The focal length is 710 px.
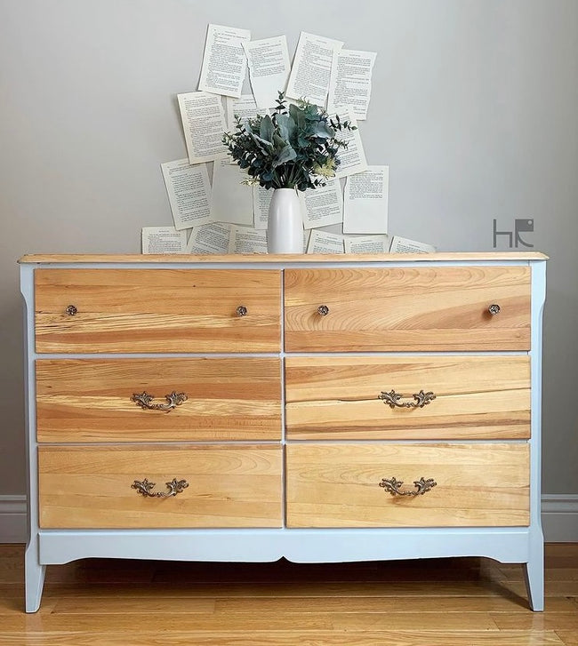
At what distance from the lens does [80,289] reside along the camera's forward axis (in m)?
1.67

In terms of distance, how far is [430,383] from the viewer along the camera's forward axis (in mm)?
1690

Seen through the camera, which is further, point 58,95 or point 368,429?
point 58,95

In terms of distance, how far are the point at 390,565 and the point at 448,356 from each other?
2.37 feet

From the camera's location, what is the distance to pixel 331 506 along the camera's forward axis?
1.69m

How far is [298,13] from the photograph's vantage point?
2.19 m

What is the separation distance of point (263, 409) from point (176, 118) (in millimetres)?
1029

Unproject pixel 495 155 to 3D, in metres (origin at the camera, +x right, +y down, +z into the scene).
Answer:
(0.65, -0.53, 2.22)

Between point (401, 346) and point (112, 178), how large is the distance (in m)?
1.10

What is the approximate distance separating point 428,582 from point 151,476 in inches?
32.3

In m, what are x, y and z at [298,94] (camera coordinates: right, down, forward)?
(0.03, -0.71, 2.21)

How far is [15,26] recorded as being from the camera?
2.19 meters

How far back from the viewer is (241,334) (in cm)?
168

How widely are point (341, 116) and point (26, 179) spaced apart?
3.29ft

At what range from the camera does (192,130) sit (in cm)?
220

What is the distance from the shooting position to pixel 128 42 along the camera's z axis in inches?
86.4

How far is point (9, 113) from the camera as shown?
2201 millimetres

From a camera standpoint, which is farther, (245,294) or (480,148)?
(480,148)

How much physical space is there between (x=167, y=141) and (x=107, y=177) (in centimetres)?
22

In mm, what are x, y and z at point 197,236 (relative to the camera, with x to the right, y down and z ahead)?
(-284, -269, 2213)

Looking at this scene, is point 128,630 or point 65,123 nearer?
point 128,630
